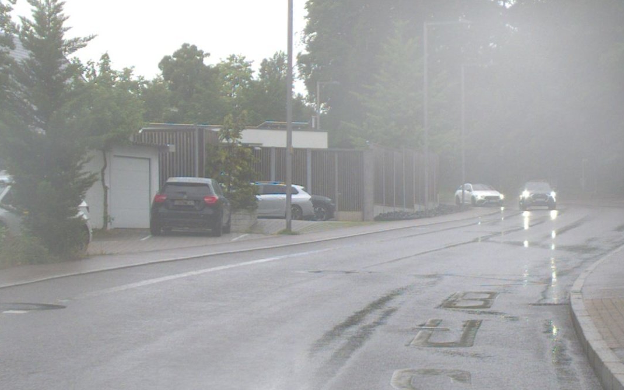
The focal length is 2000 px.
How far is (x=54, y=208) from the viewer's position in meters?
34.5

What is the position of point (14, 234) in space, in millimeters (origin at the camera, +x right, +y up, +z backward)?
(-4826, -638, -32426)

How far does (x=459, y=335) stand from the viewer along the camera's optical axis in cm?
1930

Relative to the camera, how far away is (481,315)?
859 inches

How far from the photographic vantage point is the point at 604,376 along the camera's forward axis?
15.4 m

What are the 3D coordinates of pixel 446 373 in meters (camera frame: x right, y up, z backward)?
(1.03, -1.36, -15.25)

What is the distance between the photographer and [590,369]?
15.7 m

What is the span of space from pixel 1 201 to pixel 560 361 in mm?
16685

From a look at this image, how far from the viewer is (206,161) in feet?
205

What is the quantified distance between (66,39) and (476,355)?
61.4 ft

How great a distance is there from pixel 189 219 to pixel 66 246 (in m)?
15.5

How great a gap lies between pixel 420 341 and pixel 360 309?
4.65 metres

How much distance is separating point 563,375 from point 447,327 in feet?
16.8

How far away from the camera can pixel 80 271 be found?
2970cm

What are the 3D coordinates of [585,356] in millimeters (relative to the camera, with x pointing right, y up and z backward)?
(2330, -1366, -17032)

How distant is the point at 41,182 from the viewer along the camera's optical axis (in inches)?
1347

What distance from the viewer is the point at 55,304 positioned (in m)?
23.1
